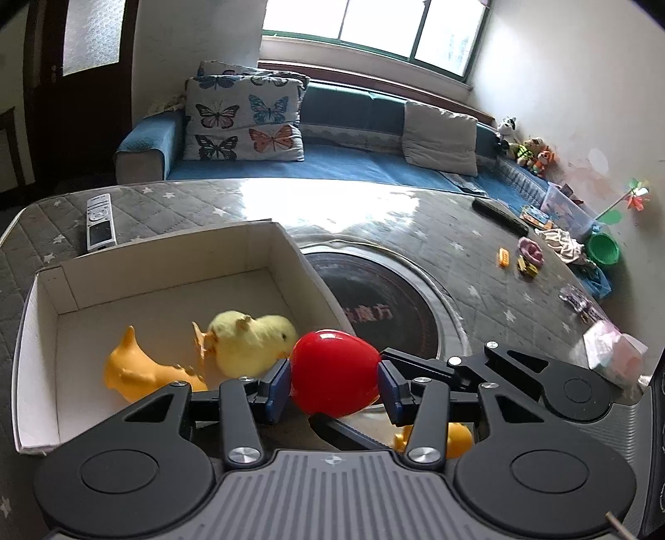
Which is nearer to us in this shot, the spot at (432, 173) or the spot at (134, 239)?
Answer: The spot at (134, 239) is closer.
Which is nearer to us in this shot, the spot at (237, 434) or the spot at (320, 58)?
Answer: The spot at (237, 434) is closer.
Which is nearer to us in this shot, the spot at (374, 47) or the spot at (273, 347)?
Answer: The spot at (273, 347) is closer.
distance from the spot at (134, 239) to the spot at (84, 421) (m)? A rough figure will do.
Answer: I get 0.27 meters.
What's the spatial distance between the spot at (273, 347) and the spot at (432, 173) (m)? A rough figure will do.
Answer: They're about 1.85 meters apart.
